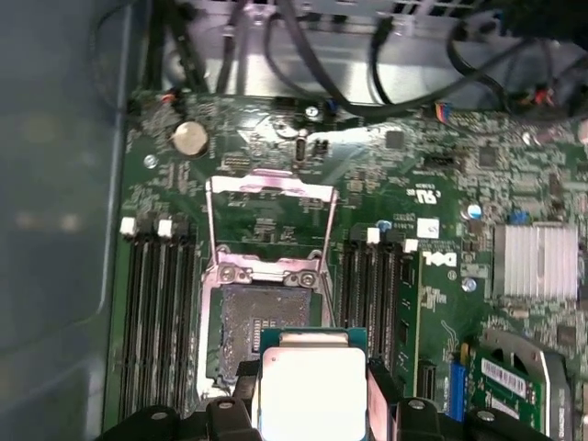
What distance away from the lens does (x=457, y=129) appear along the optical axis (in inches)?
8.68

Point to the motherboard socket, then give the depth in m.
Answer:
(246, 317), 0.210 m

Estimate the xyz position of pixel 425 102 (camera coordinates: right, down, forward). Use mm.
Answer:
(79, -72, 215)

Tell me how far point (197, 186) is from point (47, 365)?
0.379 ft

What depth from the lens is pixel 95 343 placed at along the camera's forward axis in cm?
19.9

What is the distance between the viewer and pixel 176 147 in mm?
214

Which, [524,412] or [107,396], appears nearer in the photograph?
[524,412]

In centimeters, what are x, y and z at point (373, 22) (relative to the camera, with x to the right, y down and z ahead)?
(5.3, -13.1, 23.6)

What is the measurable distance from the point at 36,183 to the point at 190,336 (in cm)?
11.4

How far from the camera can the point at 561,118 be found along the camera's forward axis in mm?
224

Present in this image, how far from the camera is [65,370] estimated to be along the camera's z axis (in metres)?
0.175

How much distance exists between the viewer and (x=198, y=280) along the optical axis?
21.4 cm

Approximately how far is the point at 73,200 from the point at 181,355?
0.338 ft

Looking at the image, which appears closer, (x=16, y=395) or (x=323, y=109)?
(x=16, y=395)

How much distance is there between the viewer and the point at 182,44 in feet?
0.754

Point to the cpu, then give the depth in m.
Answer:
[312,387], 0.141 m

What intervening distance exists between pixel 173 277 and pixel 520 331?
21.0cm

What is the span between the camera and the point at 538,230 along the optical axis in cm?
21.2

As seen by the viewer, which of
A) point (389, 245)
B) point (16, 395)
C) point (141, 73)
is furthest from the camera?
point (141, 73)

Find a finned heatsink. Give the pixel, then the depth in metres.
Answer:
(537, 262), 0.209 metres
